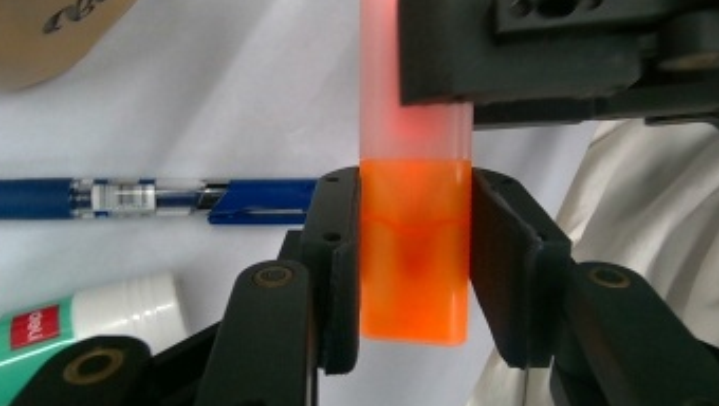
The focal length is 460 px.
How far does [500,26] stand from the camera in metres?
0.07

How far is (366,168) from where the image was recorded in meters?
0.10

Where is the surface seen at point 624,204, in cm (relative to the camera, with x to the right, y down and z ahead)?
(14.8, 0.1, 24.7)

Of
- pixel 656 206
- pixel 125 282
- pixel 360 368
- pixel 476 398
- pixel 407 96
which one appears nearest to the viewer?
pixel 407 96

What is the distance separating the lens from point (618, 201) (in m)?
0.25

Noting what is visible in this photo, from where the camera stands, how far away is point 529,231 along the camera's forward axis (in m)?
0.07

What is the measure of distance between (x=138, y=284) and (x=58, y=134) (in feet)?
0.17

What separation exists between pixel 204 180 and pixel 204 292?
0.04m

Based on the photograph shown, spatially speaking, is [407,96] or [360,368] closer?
[407,96]

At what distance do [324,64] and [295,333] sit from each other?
12.5cm

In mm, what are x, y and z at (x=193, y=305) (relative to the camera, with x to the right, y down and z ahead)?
(-54, 34, 153)

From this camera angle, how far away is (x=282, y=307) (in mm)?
65

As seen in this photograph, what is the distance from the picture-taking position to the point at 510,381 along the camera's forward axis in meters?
0.21

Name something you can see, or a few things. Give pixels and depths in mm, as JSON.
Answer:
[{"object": "tan cup", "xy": [20, 3], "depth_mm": 95}, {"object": "white glue stick", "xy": [51, 339], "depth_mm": 118}, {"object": "frosted cap", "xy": [383, 45], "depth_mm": 88}, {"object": "blue pen", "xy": [94, 199], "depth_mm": 133}, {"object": "orange highlighter", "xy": [413, 267], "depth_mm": 93}]

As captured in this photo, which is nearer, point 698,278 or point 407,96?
point 407,96

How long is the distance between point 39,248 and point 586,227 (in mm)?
238

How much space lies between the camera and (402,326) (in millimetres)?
94

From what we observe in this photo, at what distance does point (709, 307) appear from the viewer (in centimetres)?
20.3
